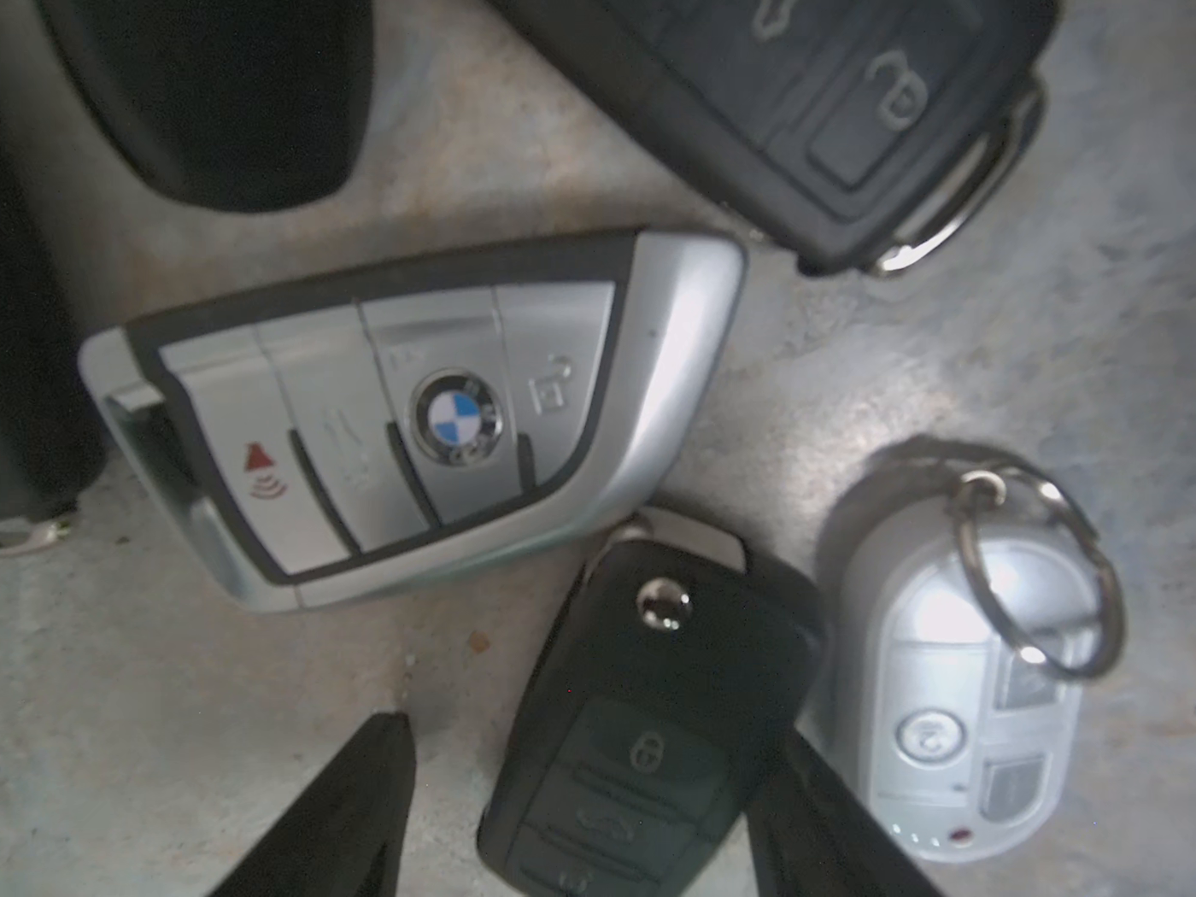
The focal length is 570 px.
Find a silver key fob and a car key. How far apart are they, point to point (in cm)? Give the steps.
Silver key fob: pixel (372, 429), depth ≈ 6.5 cm
Car key: pixel (684, 646), depth ≈ 6.9 cm
Offset in the image plane ≈ 4.4 cm
Depth offset = 6.9 − 6.5 = 0.4 cm
Total distance = √(offset in the image plane² + depth offset²) = √(4.4² + 0.4²) = 4.4 cm
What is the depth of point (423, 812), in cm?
10.0
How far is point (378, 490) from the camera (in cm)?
6.8
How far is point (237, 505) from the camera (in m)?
0.069
